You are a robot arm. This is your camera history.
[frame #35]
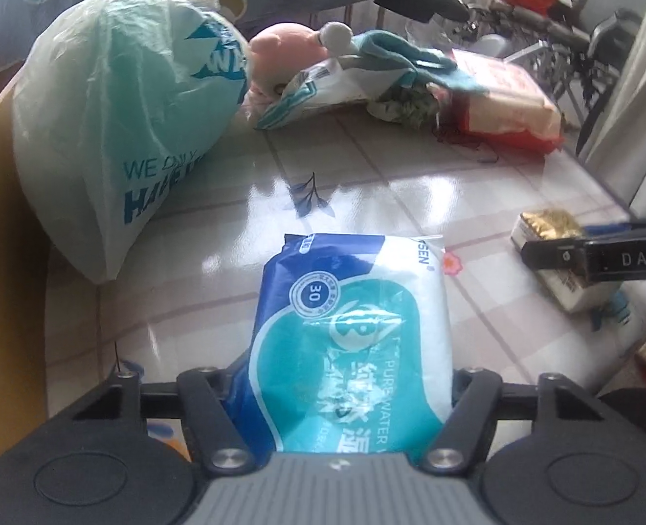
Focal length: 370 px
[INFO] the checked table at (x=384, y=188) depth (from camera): 10.9 inches.
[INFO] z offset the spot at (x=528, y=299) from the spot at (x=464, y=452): 6.5 inches.
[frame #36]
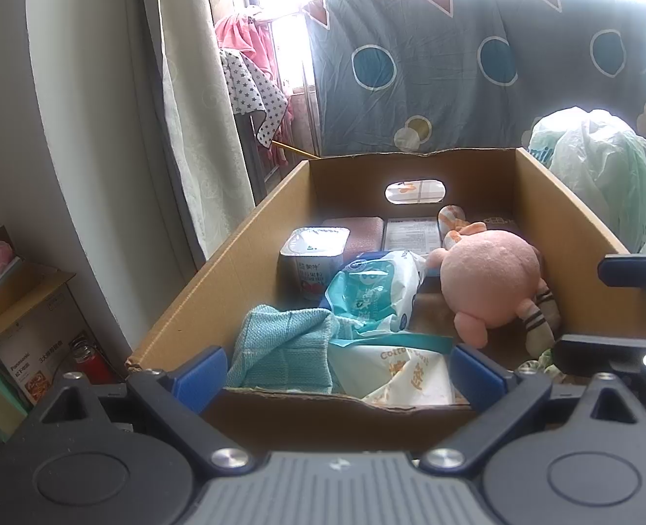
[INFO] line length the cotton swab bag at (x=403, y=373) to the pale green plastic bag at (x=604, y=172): 10.5 inches.
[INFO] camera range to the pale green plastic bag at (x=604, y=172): 10.4 inches.
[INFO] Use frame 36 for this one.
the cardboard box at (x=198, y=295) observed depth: 9.1 inches.
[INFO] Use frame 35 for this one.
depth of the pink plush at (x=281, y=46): 10.1 inches.
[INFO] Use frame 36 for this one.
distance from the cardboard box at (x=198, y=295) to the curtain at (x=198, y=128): 27.4 inches.
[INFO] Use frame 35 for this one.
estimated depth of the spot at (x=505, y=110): 12.3 inches.
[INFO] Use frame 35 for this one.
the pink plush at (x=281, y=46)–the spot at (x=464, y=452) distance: 11.6 inches.
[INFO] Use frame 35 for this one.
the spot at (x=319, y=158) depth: 11.6 inches.
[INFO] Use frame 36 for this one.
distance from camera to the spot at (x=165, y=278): 33.0 inches.
